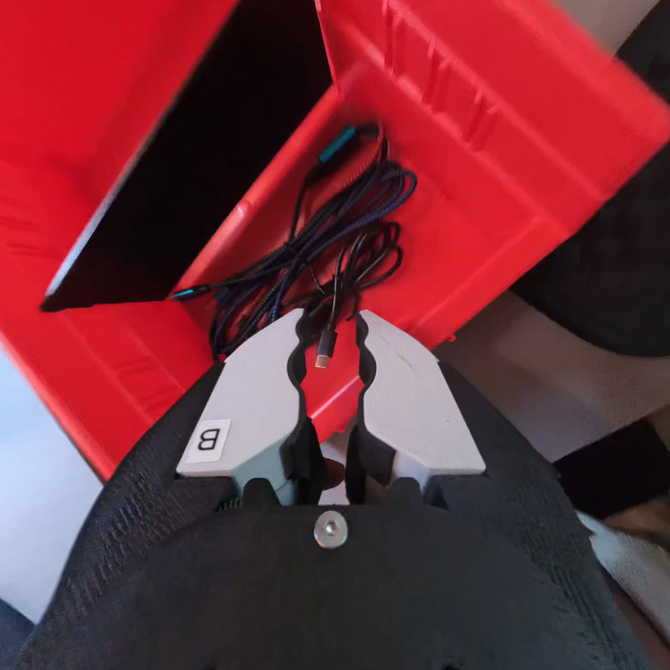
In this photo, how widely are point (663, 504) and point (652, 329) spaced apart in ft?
0.656

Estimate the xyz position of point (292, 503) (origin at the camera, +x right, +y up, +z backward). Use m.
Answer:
(-0.024, -0.094, -0.159)

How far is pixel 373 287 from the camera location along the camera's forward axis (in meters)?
0.184

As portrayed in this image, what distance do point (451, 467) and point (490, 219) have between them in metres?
0.133

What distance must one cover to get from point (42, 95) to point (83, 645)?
0.943 feet

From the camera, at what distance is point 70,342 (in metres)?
0.144

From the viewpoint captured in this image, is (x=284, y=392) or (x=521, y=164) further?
(x=521, y=164)

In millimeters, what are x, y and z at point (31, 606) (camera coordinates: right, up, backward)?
(-344, -307, -319)

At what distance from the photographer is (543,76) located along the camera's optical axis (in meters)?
0.077

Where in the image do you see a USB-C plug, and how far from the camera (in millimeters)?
(324, 348), 167 millimeters

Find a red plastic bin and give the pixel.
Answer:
(508, 201)

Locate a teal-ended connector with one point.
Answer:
(334, 143)

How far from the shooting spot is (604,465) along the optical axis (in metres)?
0.220

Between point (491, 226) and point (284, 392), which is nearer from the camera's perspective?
point (284, 392)

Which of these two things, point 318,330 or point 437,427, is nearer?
point 437,427

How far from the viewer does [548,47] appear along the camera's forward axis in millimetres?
71

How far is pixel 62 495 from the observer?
0.281 m

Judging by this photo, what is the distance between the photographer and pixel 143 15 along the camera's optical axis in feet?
0.597

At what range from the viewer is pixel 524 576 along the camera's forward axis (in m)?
0.044

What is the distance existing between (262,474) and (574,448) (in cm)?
19.7
